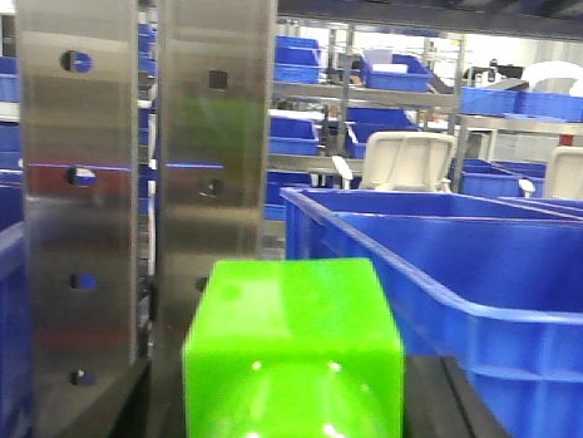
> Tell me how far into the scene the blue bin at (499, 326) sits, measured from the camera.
10.8 in
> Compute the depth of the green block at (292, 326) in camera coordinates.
3.6 in
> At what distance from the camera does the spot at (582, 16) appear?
37.4 in
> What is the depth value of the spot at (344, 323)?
3.6 in
